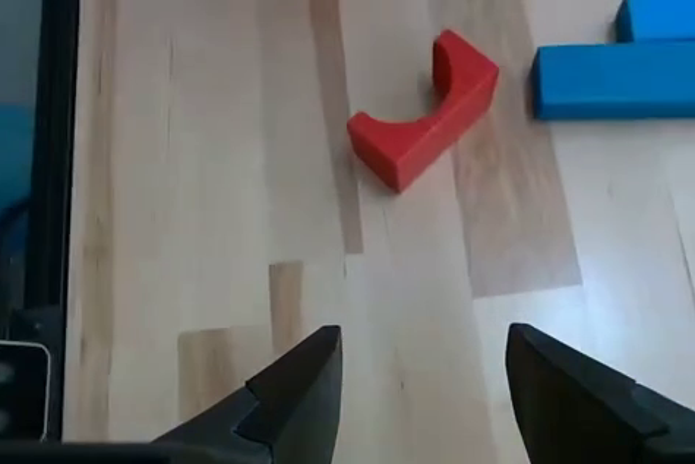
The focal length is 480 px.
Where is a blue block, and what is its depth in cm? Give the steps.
Location: (654, 79)
Endpoints: (646, 43), (649, 117)
Apparent span = sqrt((649 - 646)**2 + (117 - 43)**2) = 74 px
Physical span ~ 3.1 cm
Distance from the camera = focal length * physical span / apparent span = 480 * 3.1 / 74 = 20.1 cm
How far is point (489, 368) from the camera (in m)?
0.193
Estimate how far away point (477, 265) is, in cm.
20.3
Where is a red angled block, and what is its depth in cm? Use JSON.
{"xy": [397, 147], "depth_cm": 18.7}
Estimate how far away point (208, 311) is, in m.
0.211
